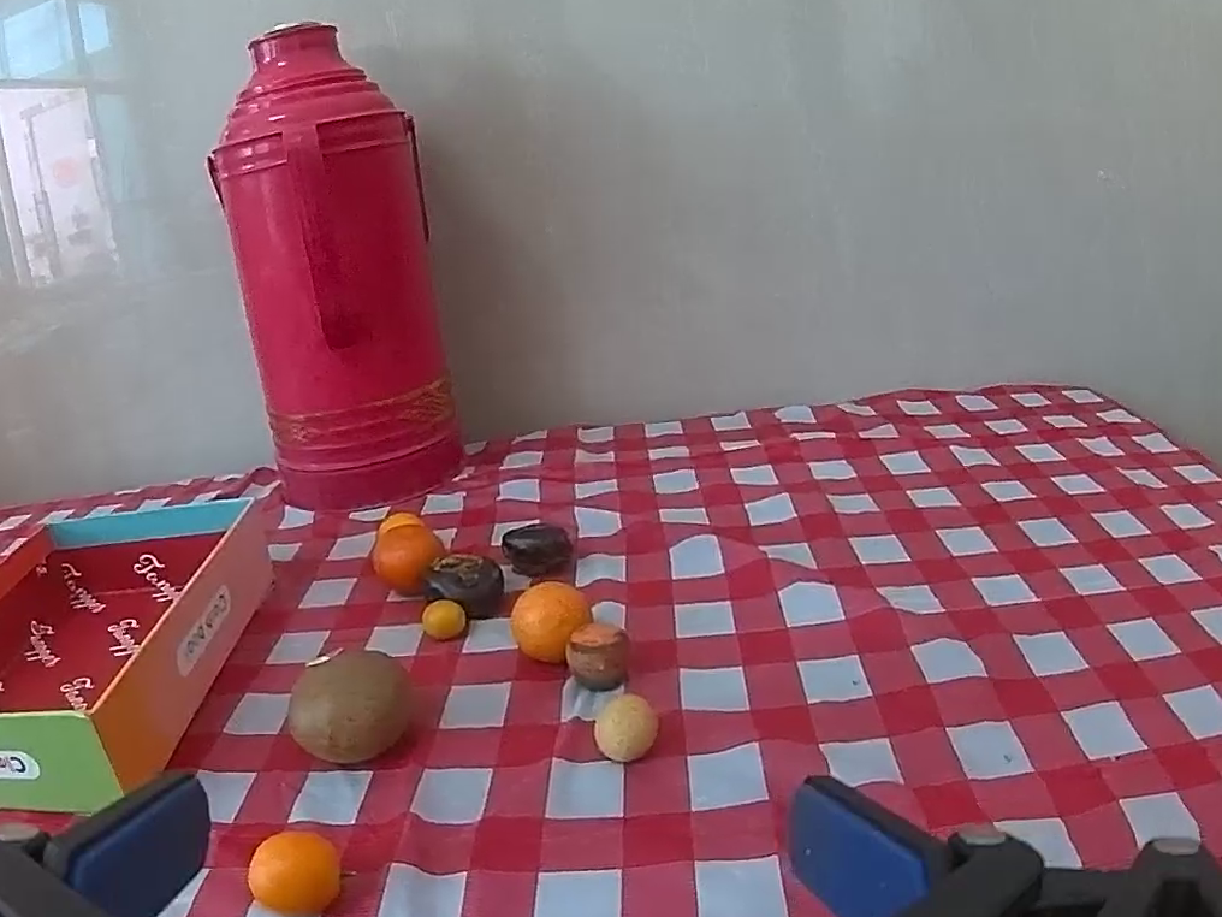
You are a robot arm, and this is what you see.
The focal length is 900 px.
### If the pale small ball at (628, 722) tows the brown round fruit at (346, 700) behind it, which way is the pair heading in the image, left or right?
right

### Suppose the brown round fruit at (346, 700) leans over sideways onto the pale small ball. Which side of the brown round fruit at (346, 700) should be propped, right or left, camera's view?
right

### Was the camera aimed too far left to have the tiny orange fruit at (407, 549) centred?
no

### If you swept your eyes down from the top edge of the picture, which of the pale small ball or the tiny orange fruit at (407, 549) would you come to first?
the tiny orange fruit

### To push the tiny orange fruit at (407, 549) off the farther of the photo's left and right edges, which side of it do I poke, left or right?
left

